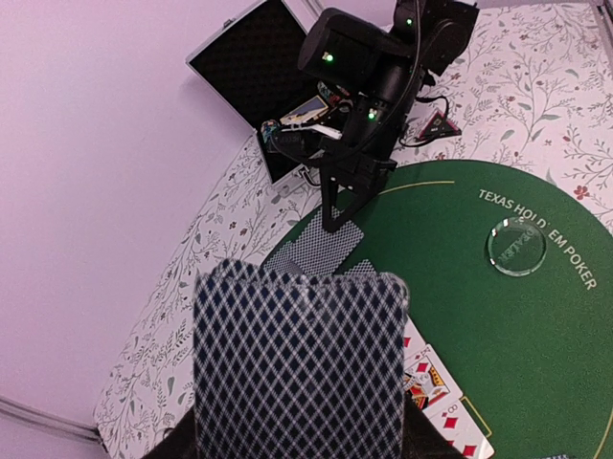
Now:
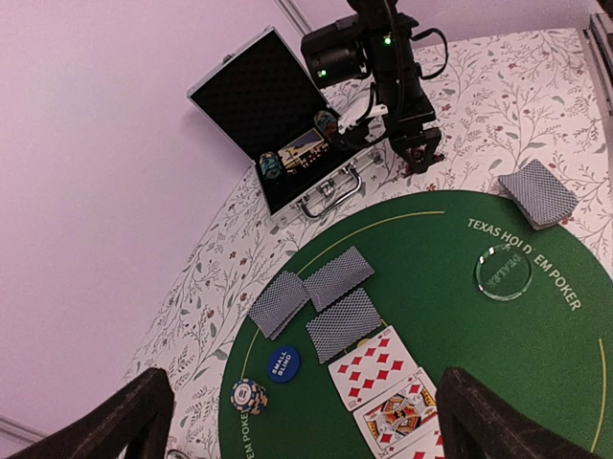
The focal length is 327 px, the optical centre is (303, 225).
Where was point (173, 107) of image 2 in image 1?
[172, 74]
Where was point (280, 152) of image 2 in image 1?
[282, 120]
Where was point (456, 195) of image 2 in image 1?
[466, 165]
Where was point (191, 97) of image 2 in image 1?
[190, 63]
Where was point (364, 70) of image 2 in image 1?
moved
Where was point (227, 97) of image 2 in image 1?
[227, 63]
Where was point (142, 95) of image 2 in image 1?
[139, 62]
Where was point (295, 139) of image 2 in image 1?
[298, 106]
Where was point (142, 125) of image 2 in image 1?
[139, 93]
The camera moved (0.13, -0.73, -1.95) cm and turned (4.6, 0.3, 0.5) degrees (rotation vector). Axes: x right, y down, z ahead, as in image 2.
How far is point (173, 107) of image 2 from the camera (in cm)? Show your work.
In image 1: (172, 74)
Lens distortion: too large to triangulate
Depth ~ 61.0 cm
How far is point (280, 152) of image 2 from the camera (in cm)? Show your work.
In image 1: (282, 120)
Lens distortion: small
Corrected for the turn = (282, 120) rotated by (-4.6, -0.3, -0.5) degrees = (280, 148)
Disparity in y = 148 - 152 = -4 px, too small to triangulate
Depth ~ 64.8 cm
